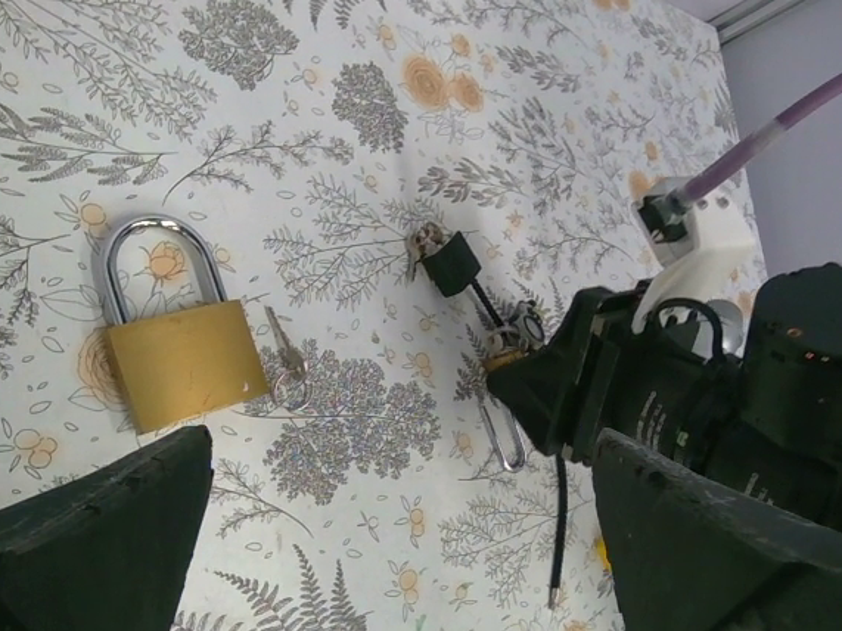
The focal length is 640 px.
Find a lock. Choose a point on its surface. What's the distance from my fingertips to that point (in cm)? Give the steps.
Where the fingertips would meet: at (396, 440), depth ≈ 14.9 cm
Lock: at (188, 367), depth ≈ 29.6 cm
Forward = object depth - fingertip depth = 29.6 - 14.9 = 14.7 cm
Right of the fingertips ≈ -9.9 cm
Down from the fingertips ≈ -1.5 cm
Total distance = sqrt(forward^2 + right^2 + down^2) = sqrt(14.7^2 + (-9.9)^2 + (-1.5)^2) = 17.8 cm
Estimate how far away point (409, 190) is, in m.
0.420
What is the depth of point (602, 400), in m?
0.327
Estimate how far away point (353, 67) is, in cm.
40.8
